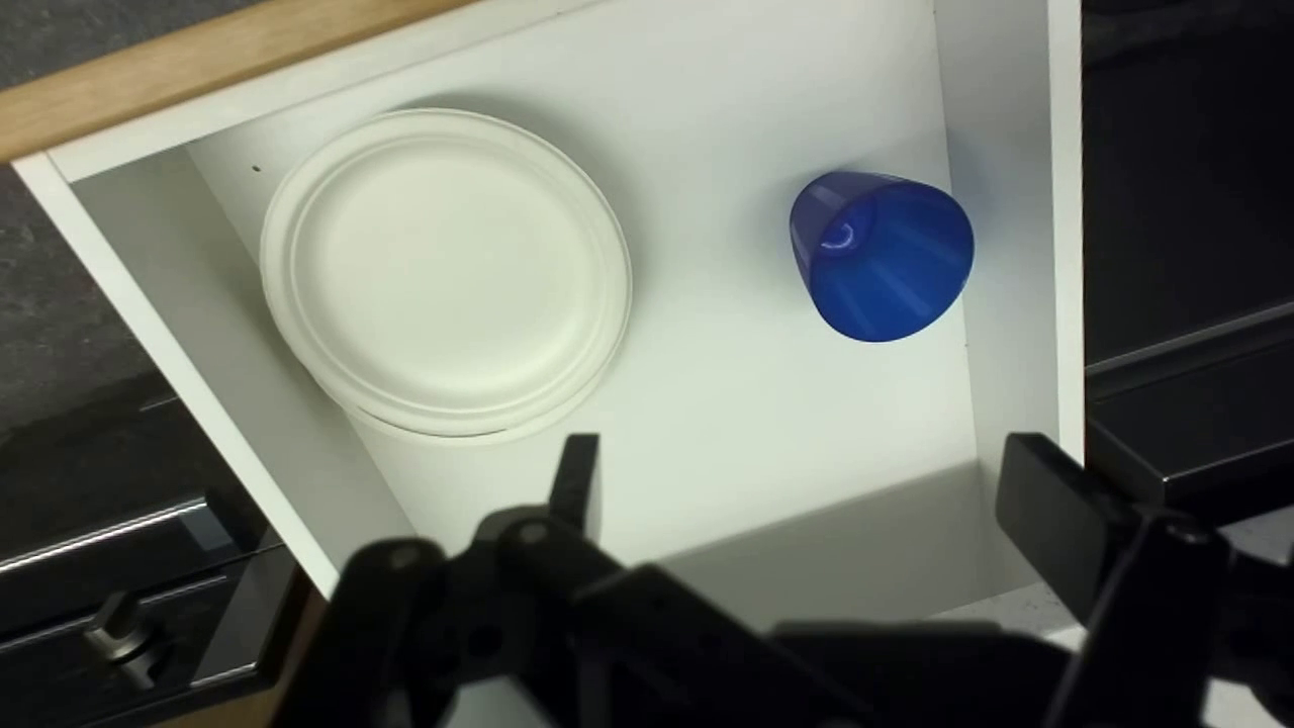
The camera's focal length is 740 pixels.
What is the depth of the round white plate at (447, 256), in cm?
35.6
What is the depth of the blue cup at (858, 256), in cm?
32.8
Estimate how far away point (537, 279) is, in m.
0.39
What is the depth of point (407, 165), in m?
0.36
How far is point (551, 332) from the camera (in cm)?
40.2
